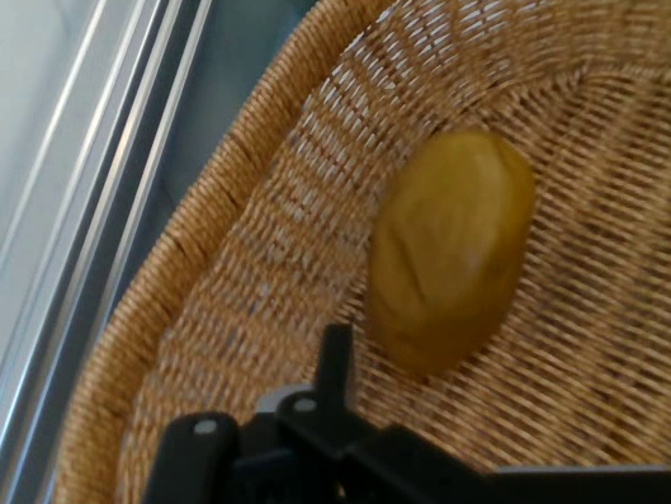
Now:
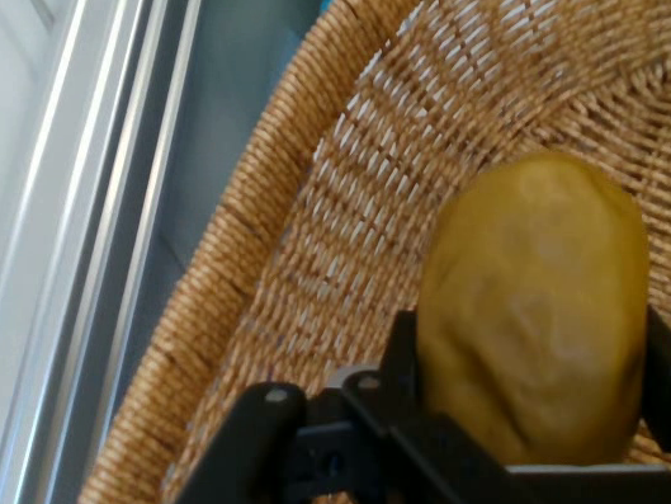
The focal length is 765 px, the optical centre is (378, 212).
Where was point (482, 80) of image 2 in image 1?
[442, 66]
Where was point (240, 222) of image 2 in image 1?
[240, 148]
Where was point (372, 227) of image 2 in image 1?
[342, 171]
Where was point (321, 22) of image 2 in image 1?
[319, 5]
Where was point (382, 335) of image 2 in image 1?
[340, 256]
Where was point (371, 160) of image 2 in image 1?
[347, 117]
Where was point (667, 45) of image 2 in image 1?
[586, 54]
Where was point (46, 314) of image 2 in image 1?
[63, 226]
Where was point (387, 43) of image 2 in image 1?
[368, 27]
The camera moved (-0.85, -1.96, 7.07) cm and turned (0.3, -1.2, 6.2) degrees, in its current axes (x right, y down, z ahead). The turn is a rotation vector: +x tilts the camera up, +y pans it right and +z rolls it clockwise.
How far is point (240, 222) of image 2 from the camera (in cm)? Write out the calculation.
In image 1: (240, 148)
Lens distortion: small
With the camera's turn undone = (240, 148) rotated by (-0.3, 1.2, -6.2) degrees = (251, 167)
Disparity in y = 167 - 222 = -55 px
Pixels from centre = 167 - 212 = -45 px
Depth = (focal length * move down - pixels from centre * move ahead) / disparity = (765 * (-1.96) - (-45) * 7.07) / (-55) = (-1499.4 - (-318.15)) / (-55) = -1181.25 / (-55) = 21.5 cm
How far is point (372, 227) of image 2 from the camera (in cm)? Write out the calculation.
In image 1: (342, 171)
Lens distortion: small
With the camera's turn undone = (342, 171) rotated by (-0.3, 1.2, -6.2) degrees = (354, 178)
Disparity in y = 178 - 227 = -49 px
Pixels from centre = 178 - 212 = -34 px
Depth = (focal length * move down - pixels from centre * move ahead) / disparity = (765 * (-1.96) - (-34) * 7.07) / (-49) = (-1499.4 - (-240.38)) / (-49) = -1259.02 / (-49) = 25.7 cm
